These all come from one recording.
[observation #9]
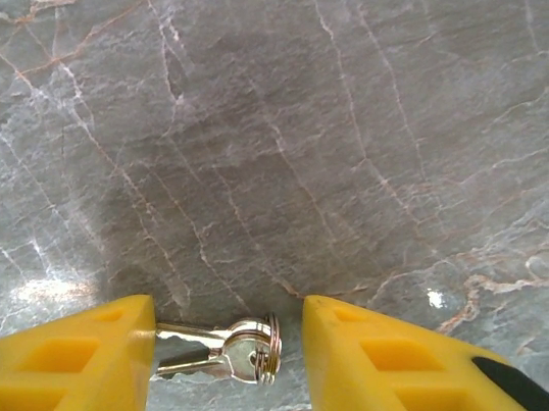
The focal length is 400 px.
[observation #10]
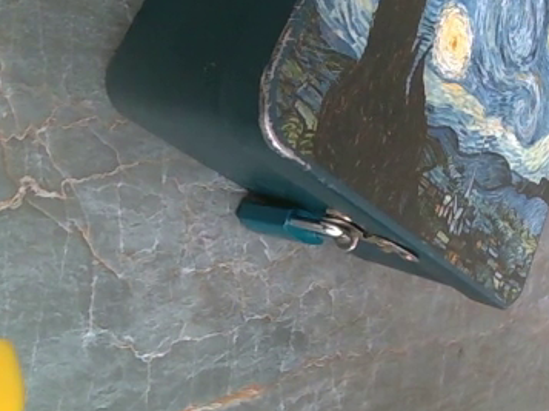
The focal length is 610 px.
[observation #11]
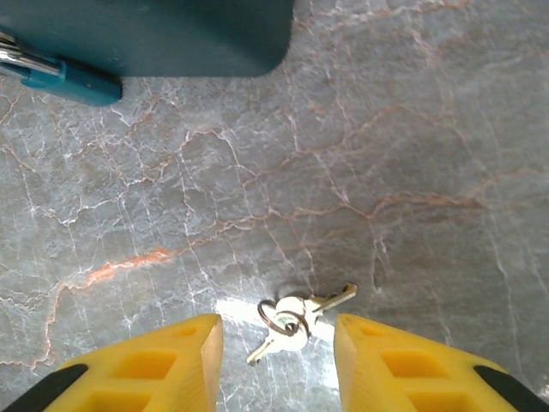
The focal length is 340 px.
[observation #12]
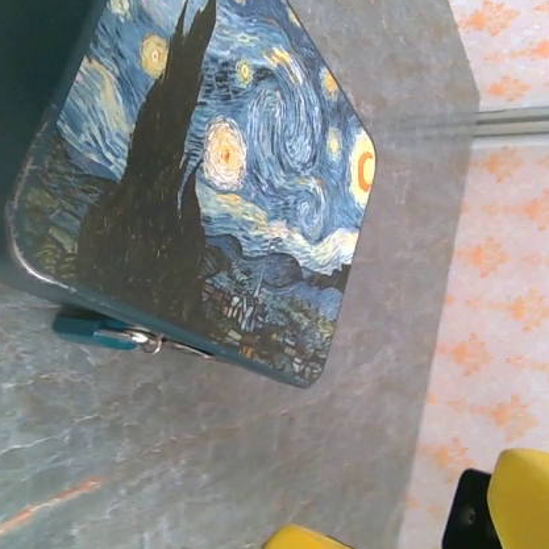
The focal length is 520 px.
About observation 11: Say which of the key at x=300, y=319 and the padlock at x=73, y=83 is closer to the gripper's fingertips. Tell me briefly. Nearer: the key
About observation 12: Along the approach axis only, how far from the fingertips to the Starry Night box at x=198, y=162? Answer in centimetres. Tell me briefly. Around 9 centimeters forward.
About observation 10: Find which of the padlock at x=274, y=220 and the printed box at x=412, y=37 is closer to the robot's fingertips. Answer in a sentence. It would be the printed box.
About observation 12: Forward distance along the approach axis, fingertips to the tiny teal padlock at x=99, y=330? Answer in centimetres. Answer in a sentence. I'd say 10 centimeters.
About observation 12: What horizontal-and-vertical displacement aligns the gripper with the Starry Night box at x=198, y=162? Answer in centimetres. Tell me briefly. About 1 centimeter to the left and 4 centimeters up.
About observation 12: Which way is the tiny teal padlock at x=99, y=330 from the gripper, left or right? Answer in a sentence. Pretty sure it's left.
